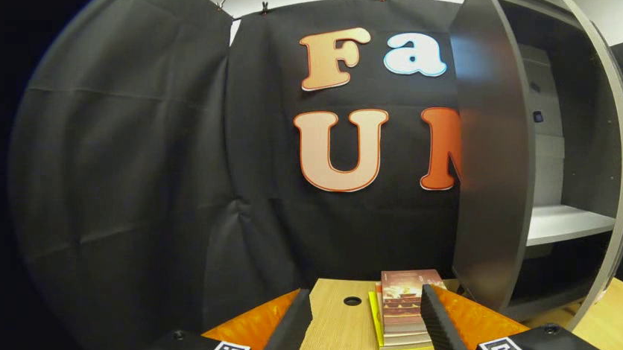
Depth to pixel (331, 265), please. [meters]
0.880 meters
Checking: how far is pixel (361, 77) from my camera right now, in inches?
32.8 inches
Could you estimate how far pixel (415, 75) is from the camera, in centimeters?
77.7 centimeters
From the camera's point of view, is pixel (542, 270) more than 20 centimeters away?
Yep
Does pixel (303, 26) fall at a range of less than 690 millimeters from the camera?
Nope
